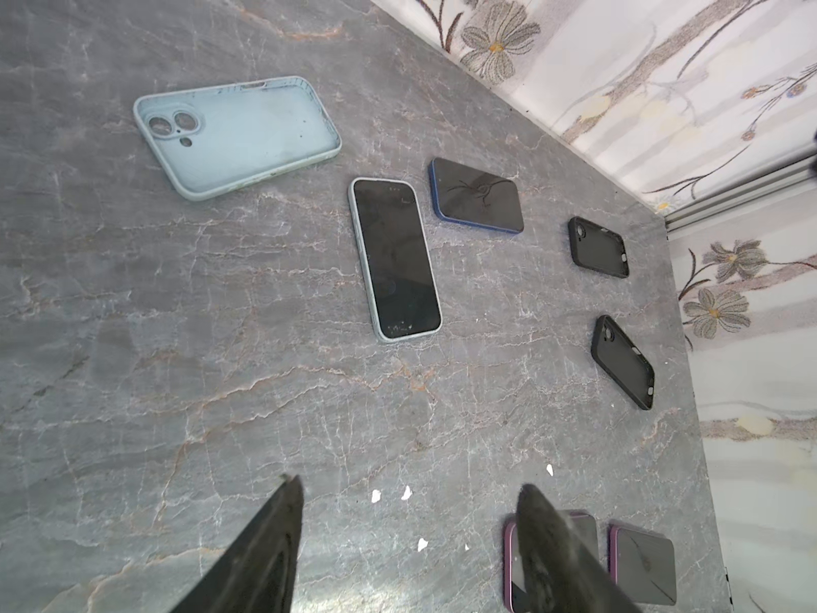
Pushing the black phone case @ x=598, y=248 to the pale blue case @ x=264, y=131 moves it, in depth from the camera, closer
For the black phone case @ x=598, y=248 to get to the blue-edged dark phone, it must be dragged across the image to the left.
To bring the pale blue case @ x=264, y=131 to the horizontal middle of the image, push it to the right.
Toward the black phone case @ x=598, y=248, the pale blue case @ x=264, y=131 must move in the image in this vertical direction: down.
